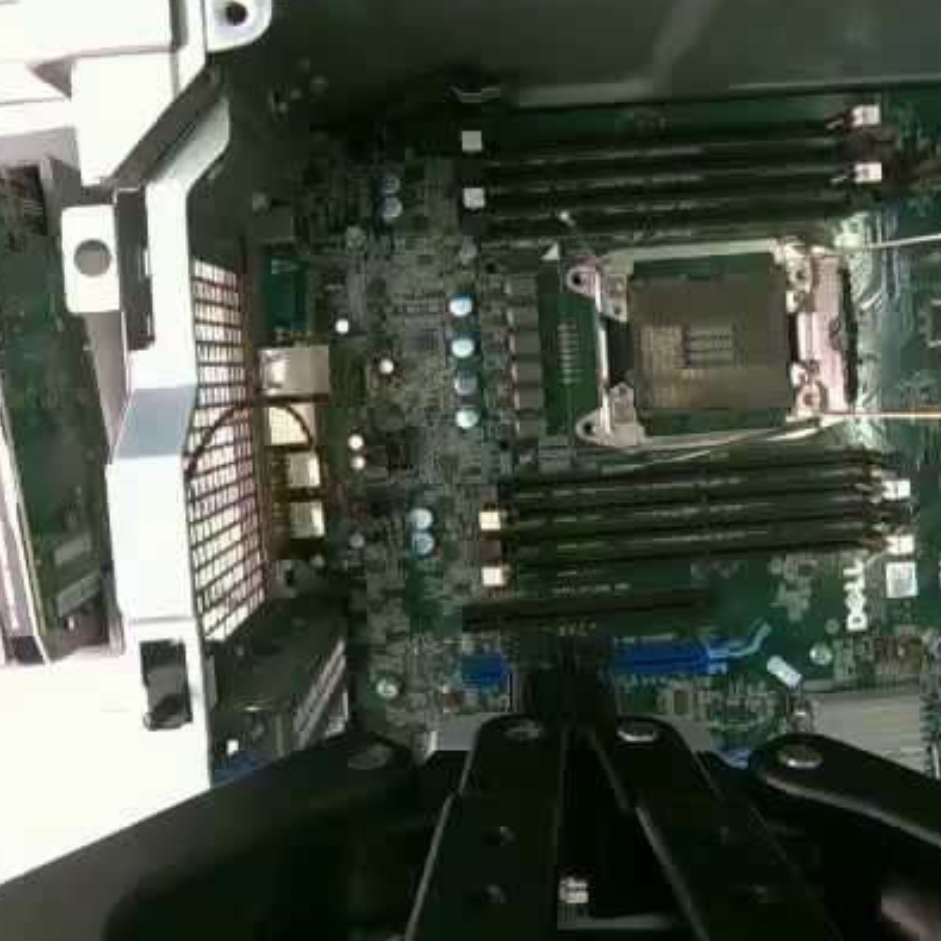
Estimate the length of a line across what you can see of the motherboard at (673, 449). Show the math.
Real size ≈ 23.1 cm
Endpoints: (659, 105), (684, 717)
Apparent size = √((684 - 659)² + (717 - 105)²) = 613 px
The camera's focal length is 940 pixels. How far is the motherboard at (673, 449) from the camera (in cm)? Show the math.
Distance from the camera = focal length × real size / apparent size = 940 × 23.1 / 613 = 35.4 cm
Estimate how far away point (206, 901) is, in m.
0.081
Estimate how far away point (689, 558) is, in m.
0.354
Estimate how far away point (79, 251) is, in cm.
21.6
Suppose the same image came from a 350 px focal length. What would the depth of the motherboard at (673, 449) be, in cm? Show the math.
Distance from the camera = focal length × real size / apparent size = 350 × 23.1 / 613 = 13.2 cm
